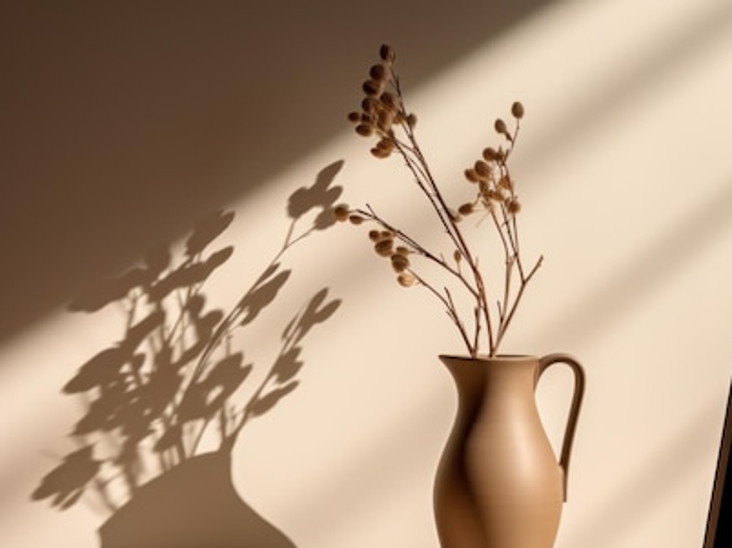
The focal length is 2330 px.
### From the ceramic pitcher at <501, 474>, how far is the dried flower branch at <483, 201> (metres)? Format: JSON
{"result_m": 0.27}

